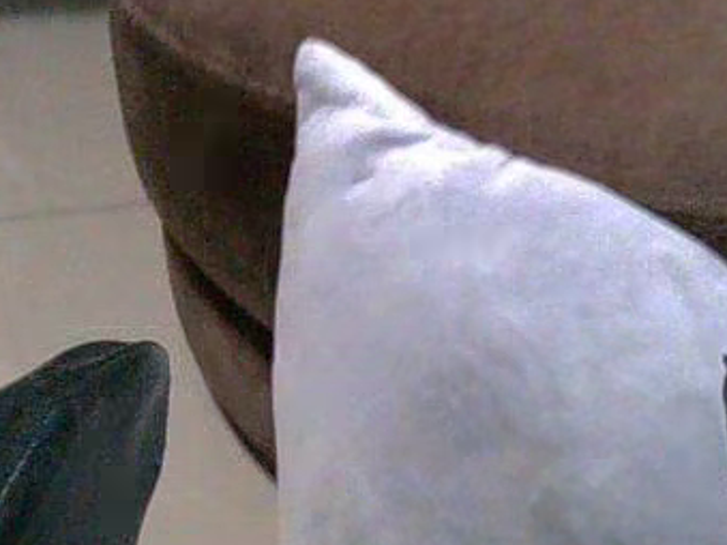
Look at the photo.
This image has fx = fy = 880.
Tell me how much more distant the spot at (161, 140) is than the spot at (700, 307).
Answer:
26.5 centimetres
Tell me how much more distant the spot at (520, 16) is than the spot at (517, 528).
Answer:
12.7 centimetres
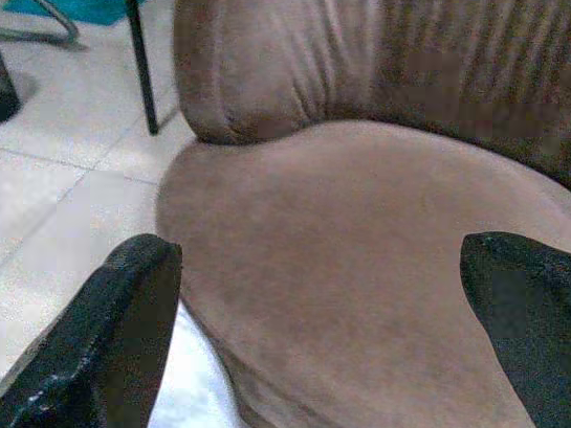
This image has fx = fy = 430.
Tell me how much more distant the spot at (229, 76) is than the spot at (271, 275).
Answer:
11.2 centimetres
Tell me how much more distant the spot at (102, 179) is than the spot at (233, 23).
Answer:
56.1 centimetres
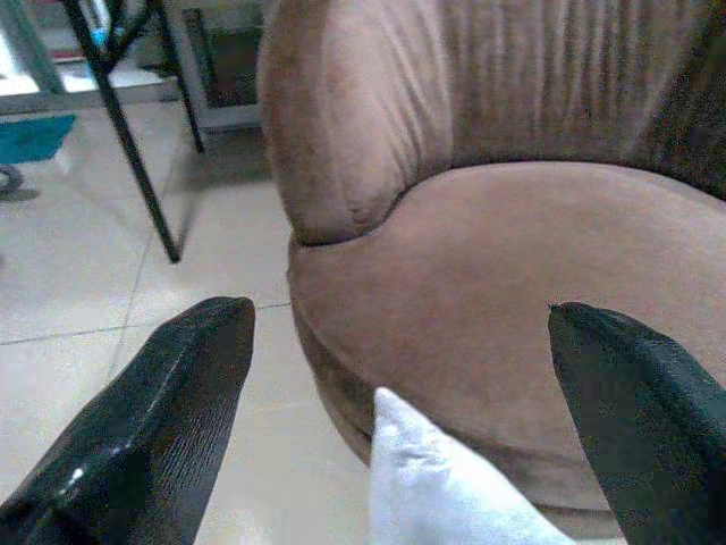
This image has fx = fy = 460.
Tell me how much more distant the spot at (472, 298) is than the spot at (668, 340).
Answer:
44.9 centimetres
